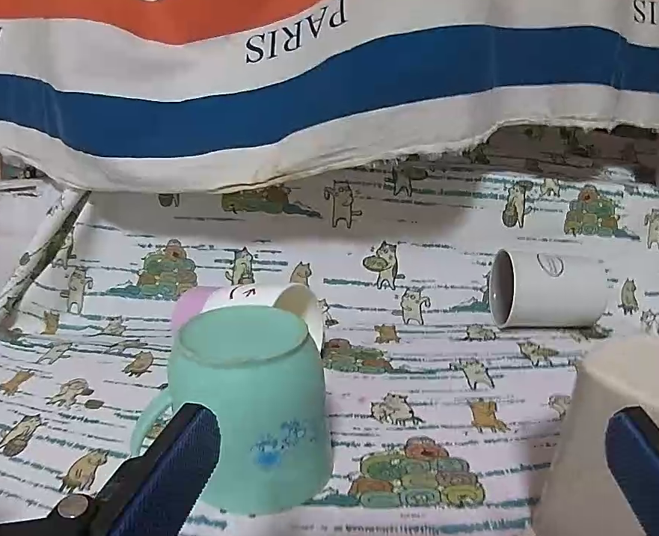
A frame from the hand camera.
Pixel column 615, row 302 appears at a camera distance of 47.4 centimeters.
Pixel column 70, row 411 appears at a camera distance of 30.0 centimeters.
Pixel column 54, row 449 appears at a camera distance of 25.6 centimeters.
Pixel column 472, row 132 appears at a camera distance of 38.5 centimeters.
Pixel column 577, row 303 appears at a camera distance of 41.1 centimeters.
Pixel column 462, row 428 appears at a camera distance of 28.8 centimeters.
